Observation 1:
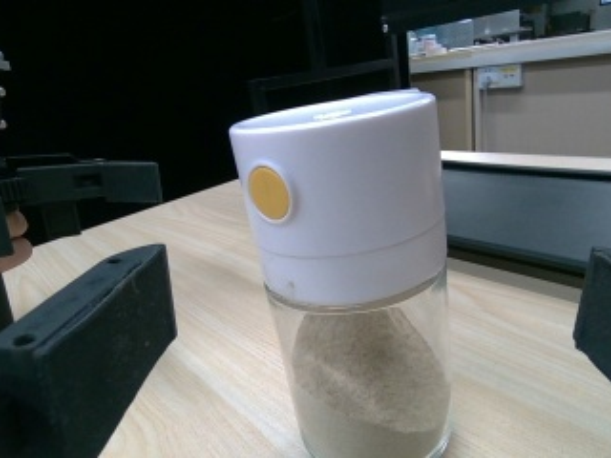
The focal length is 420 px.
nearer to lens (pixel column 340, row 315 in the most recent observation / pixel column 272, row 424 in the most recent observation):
pixel column 340, row 315 in the most recent observation
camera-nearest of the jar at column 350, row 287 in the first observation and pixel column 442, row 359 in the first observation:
the jar at column 350, row 287 in the first observation
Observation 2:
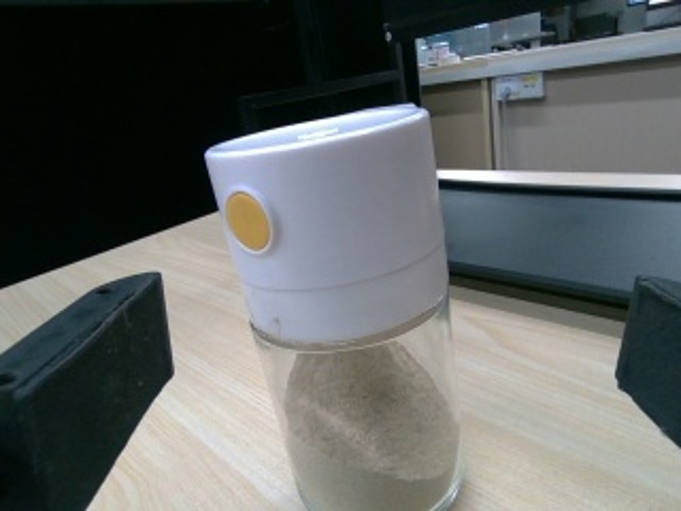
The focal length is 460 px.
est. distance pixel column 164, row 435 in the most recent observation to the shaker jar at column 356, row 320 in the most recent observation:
15.1 centimeters
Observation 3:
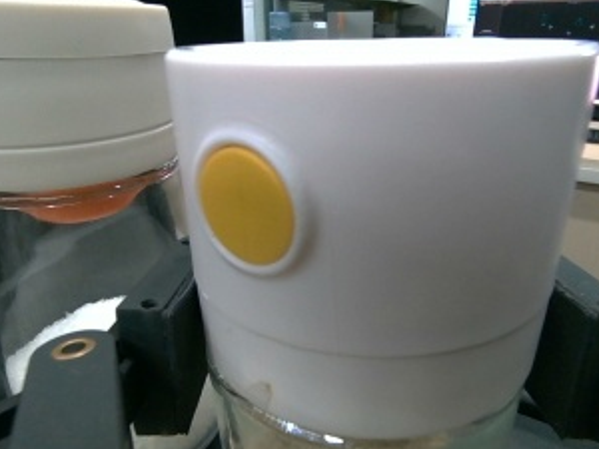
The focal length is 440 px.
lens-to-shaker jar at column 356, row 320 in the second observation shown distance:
11.4 centimeters
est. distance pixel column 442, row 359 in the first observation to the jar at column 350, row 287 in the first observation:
4.7 centimeters
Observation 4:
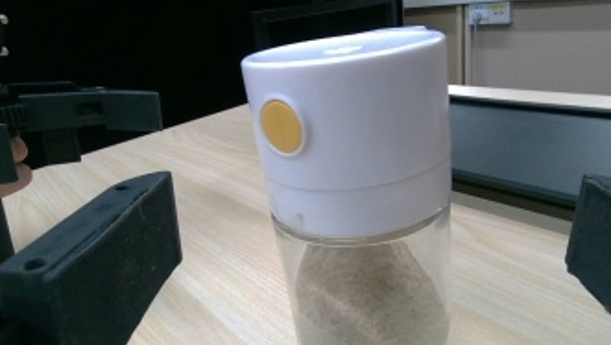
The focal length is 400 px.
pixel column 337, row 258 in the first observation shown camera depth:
10.8 centimeters
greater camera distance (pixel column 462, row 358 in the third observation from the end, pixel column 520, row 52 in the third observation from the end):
pixel column 520, row 52 in the third observation from the end
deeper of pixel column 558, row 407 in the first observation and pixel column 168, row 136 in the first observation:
pixel column 168, row 136 in the first observation
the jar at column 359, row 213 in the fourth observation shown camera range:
10.9 centimeters
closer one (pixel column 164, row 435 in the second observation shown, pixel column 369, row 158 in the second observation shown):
pixel column 369, row 158 in the second observation shown
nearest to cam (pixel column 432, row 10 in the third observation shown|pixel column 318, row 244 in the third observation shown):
pixel column 318, row 244 in the third observation shown
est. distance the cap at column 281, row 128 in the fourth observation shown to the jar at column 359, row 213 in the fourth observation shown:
3.1 centimeters
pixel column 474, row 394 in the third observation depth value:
6.4 centimeters
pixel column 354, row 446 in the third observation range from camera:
6.5 centimeters
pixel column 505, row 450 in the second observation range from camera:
17.3 centimeters
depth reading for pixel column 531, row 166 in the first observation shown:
43.3 centimeters
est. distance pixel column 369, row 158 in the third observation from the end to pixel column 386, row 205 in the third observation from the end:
1.2 centimeters
